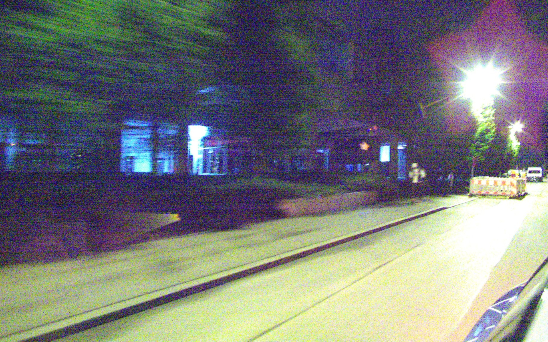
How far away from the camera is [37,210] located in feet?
16.3

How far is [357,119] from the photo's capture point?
2174cm

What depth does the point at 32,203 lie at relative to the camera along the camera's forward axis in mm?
4883

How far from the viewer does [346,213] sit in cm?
943

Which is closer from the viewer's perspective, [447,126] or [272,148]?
[272,148]

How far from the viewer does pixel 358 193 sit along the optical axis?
11.7 m

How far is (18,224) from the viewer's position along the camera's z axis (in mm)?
4822

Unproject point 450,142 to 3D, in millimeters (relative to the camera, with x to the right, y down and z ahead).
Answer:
(13915, -1851, 21873)

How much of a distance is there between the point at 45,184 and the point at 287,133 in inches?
264

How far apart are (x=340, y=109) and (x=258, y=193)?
13063 millimetres

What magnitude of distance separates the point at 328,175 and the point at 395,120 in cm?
1616

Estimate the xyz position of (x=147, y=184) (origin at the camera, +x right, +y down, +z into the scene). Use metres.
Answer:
(-2.98, 0.40, 6.87)

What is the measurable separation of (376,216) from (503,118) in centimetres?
2849

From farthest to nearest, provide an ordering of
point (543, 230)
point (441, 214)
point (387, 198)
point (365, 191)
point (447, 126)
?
point (447, 126)
point (387, 198)
point (365, 191)
point (441, 214)
point (543, 230)

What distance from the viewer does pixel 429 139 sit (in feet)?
74.7

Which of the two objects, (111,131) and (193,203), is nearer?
(111,131)

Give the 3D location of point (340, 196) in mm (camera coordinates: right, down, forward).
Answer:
(2627, 1052, 10677)

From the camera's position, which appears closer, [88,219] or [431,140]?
[88,219]

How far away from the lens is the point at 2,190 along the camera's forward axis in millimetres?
5761

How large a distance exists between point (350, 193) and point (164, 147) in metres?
7.57

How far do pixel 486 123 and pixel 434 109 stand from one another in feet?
22.5

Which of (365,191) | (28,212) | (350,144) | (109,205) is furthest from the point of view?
(350,144)

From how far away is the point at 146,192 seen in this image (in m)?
6.23
